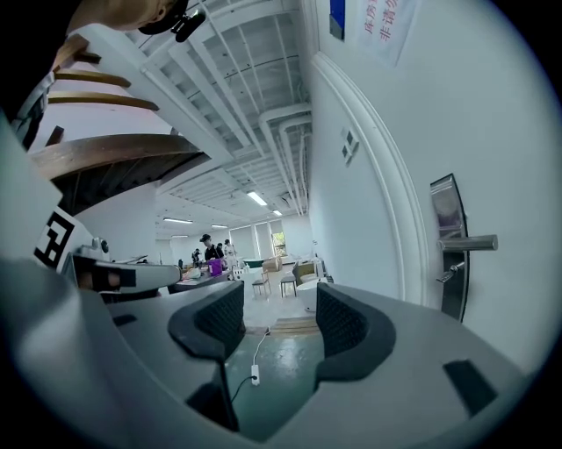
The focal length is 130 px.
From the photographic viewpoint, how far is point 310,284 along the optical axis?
2.189 meters

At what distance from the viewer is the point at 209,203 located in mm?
3109

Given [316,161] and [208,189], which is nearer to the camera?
[316,161]

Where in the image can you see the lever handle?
(471, 242)

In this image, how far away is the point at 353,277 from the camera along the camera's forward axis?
95.5 centimetres

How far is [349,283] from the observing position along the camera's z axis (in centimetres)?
106.6

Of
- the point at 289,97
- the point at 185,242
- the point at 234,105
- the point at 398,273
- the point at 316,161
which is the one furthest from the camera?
the point at 185,242

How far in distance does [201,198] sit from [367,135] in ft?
11.044

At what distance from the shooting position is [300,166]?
199.7cm

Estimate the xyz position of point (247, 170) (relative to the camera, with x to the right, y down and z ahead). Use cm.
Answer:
(-61.2, -93.0, 234.2)

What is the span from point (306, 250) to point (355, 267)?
10.193 ft

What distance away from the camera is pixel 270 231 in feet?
13.376

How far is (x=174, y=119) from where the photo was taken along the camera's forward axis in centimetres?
87.3

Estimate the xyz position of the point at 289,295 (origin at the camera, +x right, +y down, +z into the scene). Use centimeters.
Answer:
(21.5, 174.2, 283.8)

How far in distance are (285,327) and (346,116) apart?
86.20 inches

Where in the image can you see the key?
(450,275)

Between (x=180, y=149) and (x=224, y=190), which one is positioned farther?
(x=224, y=190)

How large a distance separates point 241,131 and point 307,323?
252.4 centimetres

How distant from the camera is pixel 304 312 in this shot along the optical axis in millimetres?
1976
